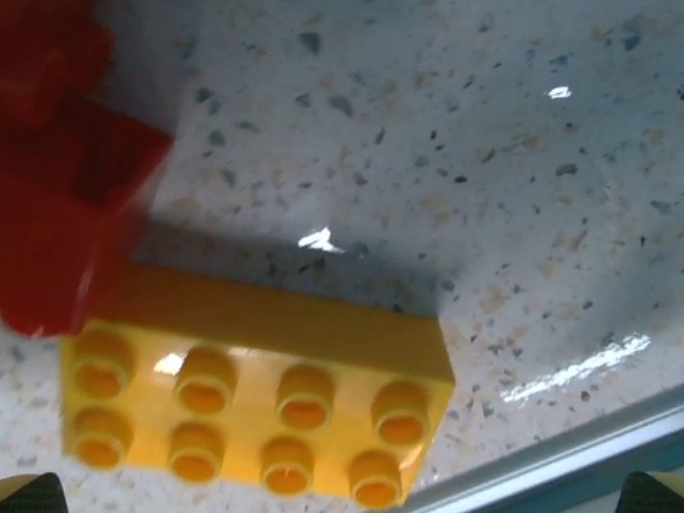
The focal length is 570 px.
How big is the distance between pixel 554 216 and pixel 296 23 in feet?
0.173

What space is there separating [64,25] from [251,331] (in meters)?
0.050

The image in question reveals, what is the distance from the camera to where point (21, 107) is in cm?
6.1

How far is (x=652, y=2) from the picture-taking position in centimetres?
8.3

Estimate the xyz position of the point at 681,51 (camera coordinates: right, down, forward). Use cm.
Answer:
(5.0, -3.0, 8.6)

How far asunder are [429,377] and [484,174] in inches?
1.36

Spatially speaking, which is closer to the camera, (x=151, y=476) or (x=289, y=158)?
(x=289, y=158)

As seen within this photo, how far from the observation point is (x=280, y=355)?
0.088 meters

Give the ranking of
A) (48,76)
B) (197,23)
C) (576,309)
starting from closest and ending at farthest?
(48,76), (197,23), (576,309)

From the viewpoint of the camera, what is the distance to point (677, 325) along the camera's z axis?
0.360 feet

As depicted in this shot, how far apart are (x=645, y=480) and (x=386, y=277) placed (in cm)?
5.2

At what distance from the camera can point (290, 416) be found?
91 millimetres

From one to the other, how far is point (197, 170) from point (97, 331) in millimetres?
30

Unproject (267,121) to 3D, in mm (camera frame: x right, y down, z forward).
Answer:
(-12, -21, 90)

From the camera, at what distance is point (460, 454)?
0.412 ft

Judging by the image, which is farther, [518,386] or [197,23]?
[518,386]

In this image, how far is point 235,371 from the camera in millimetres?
89

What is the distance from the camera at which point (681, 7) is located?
8.3 cm

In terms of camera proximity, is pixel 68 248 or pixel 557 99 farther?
pixel 557 99

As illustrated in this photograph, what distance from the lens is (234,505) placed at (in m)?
0.133

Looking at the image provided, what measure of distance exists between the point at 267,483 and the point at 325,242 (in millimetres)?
44

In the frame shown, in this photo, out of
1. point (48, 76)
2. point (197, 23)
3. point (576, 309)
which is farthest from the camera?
point (576, 309)

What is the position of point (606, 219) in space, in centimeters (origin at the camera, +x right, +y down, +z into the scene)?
(4.6, -0.6, 9.9)
